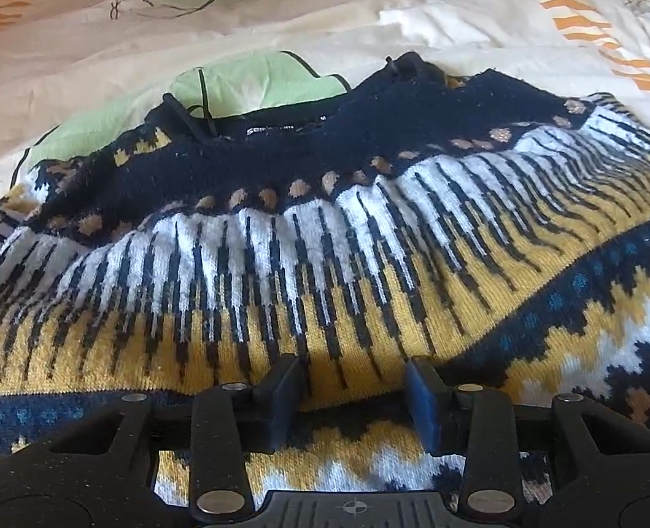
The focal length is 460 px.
> How far is the spot at column 179, row 353 from where the picture was taken? Measure in millimetres. Tell me briefly.
Its depth is about 146 millimetres.
> Taking depth into account, what's the distance between the spot at column 533, row 312 and the spot at column 637, row 58? Measure in millimetres. Tell me briefly.
Somewhere around 430 millimetres.
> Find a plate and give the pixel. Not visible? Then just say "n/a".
n/a
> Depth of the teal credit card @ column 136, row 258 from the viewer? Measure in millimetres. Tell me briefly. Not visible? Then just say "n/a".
n/a
> Give a pixel on the white sheet, and its distance along the optical axis in millimetres. Not visible? Then just say "n/a".
column 54, row 55, 408 millimetres
